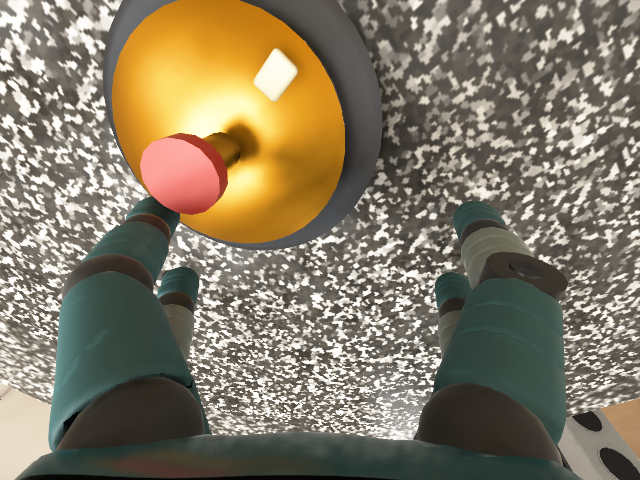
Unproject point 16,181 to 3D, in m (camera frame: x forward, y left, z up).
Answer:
(0.204, 0.223, 0.043)

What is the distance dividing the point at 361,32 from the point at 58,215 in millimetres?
254

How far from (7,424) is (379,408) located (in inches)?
74.61

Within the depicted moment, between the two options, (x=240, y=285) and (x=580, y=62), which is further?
(x=240, y=285)

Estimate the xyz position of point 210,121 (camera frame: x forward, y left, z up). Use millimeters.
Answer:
(118, 47, 51)

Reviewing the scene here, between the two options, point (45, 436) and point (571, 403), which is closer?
point (571, 403)

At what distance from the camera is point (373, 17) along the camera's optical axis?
0.144 m

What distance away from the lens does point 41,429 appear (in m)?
1.348

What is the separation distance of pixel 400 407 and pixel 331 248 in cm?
23.5

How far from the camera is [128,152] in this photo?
0.136 meters

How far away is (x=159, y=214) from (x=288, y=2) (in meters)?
0.105

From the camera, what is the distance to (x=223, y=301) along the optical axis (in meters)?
0.254

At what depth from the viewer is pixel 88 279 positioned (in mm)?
63

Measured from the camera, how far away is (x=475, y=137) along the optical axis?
17.0 cm

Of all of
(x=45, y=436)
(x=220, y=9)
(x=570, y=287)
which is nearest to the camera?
(x=220, y=9)

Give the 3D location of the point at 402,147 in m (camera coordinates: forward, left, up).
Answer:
(0.176, -0.052, 0.059)

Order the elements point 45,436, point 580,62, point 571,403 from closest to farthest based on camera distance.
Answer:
1. point 580,62
2. point 571,403
3. point 45,436

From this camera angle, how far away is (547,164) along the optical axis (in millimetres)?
176

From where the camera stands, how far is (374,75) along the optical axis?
134 mm

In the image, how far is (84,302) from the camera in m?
0.057

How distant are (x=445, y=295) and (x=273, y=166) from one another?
97mm

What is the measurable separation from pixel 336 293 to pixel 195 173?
0.175 meters

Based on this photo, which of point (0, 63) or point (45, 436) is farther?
point (45, 436)
